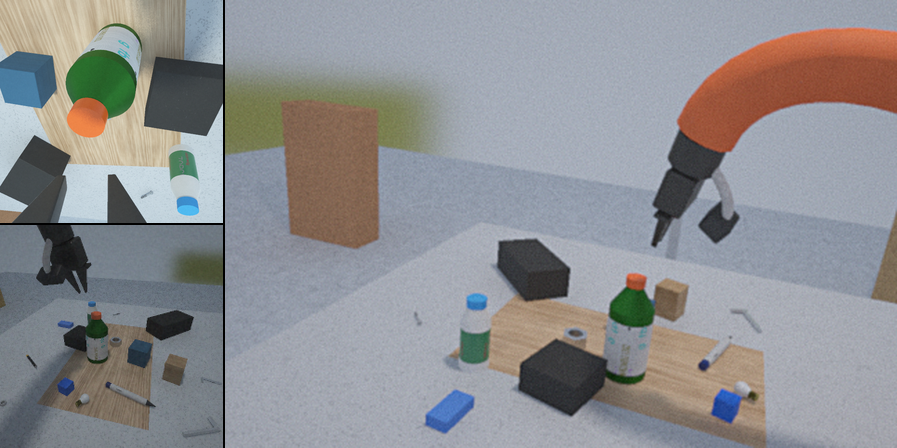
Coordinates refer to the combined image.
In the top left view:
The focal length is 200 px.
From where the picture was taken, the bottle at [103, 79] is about 16 centimetres away.
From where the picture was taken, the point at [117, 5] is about 24 centimetres away.
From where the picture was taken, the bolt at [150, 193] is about 46 centimetres away.
